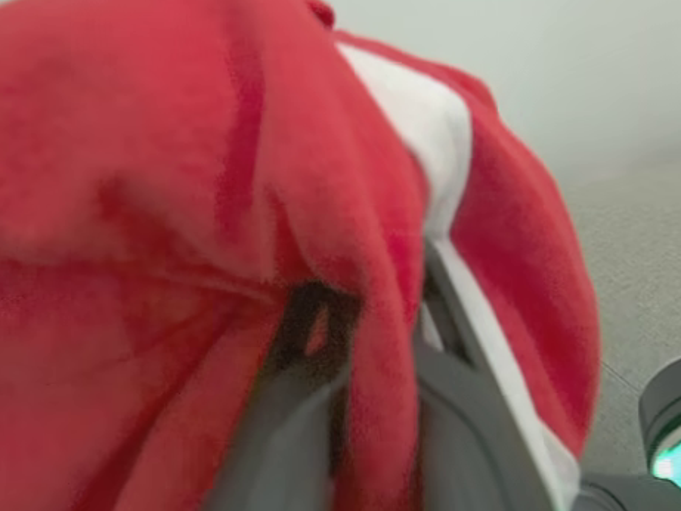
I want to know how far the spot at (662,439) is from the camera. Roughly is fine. The distance from the camera to the spot at (662,439) comes out to 19 cm.
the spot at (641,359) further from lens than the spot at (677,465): yes
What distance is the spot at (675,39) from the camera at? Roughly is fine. The camera is separated from the spot at (675,39) by 106 cm.
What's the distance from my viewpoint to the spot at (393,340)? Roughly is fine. The range from the camera to the spot at (393,340) is 8 cm.
